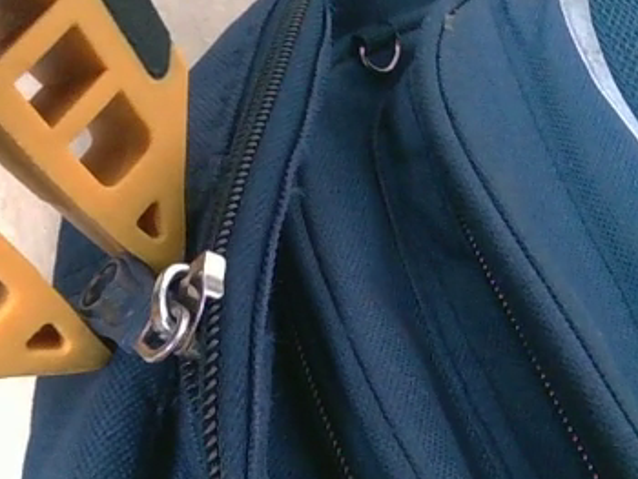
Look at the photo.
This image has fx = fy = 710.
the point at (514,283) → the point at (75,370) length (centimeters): 7.7
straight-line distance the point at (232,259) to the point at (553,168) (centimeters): 7.4
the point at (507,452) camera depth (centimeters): 12.7
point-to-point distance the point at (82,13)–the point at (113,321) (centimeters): 4.3
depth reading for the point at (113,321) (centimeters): 10.2
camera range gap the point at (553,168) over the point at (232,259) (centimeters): 4.4
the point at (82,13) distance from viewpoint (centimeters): 8.3
